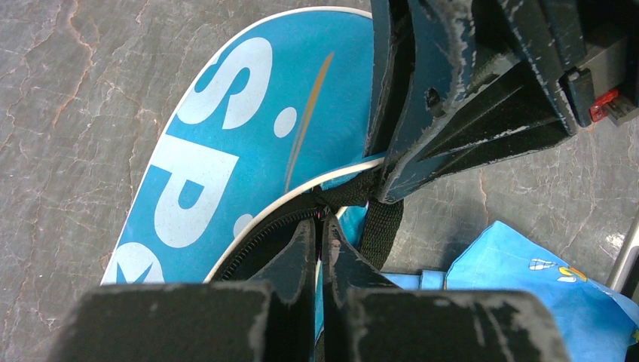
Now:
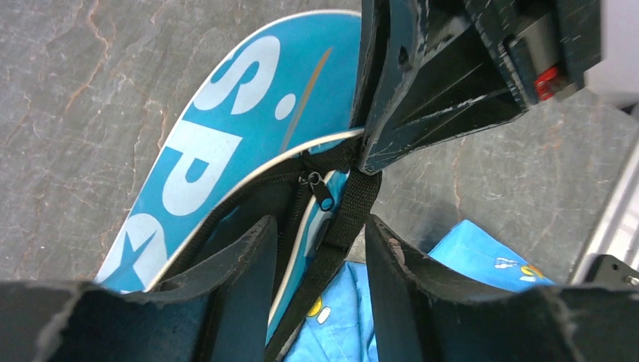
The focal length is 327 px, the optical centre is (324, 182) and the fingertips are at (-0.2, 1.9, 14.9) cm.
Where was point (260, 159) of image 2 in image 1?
[262, 183]
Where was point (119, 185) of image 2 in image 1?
[116, 204]
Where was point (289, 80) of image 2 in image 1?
[287, 91]
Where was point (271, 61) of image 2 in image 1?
[263, 68]
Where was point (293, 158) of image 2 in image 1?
[304, 194]
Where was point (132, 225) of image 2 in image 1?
[123, 256]
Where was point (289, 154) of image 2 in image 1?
[299, 191]
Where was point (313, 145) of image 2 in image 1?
[325, 180]
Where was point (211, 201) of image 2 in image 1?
[212, 231]
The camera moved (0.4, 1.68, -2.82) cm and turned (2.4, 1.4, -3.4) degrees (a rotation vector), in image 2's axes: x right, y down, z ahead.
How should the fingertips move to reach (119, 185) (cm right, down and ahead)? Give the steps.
Same point in image 1: (116, 204)
Lens distortion: small
With the camera's turn undone = (116, 204) rotated by (-2.4, -1.4, 3.4) degrees = (103, 205)
Shift in y = 205 - 185 = 20 px
Pixels from centre = 205 - 182 = 23 px
Depth = (focal length · move down - pixels from centre · move ahead) / shift = (327 · 1.68 - 23 · (-2.82)) / 20 = (549.36 - (-64.86)) / 20 = 614.22 / 20 = 30.7 cm
Right of the camera ≈ -19.5 cm
Down from the camera ≈ 0.4 cm
Offset = (right, down, depth) - fingertips = (-19.5, 0.4, 30.7) - (-0.2, 1.9, 14.9) = (-19.3, -1.5, 15.8) cm
Between the fingers? no
